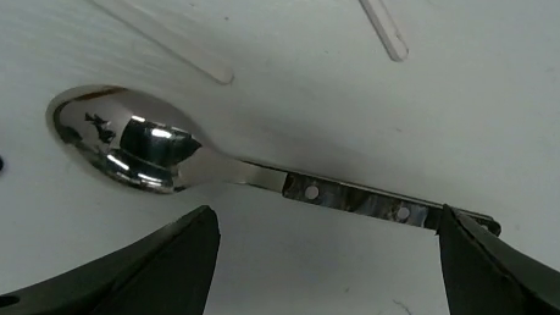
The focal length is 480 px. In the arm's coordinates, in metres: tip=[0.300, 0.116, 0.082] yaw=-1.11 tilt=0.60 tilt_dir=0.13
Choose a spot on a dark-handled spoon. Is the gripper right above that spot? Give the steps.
Dark-handled spoon: at (142, 145)
Spot straight below the gripper: (300, 150)
Gap right in the image ≈ -0.067 m
Gap up in the image ≈ 0.007 m
Image right, in the arm's axes = (cos(yaw), sin(yaw)) = (cos(-1.11), sin(-1.11)) = (0.445, -0.896)
Image up, in the arm's axes = (-sin(yaw), cos(yaw)) = (0.896, 0.445)
Move = gap right × image right + gap up × image up = -0.067 × (0.445, -0.896) + 0.007 × (0.896, 0.445) = (-0.024, 0.063) m
New position = tip + move = (0.300, 0.116) + (-0.024, 0.063) = (0.276, 0.179) m
Distance to move = √((-0.024)² + 0.063²) = 0.067 m
Lined up (within 0.02 m)? 0.067 ≥ 0.02, so no
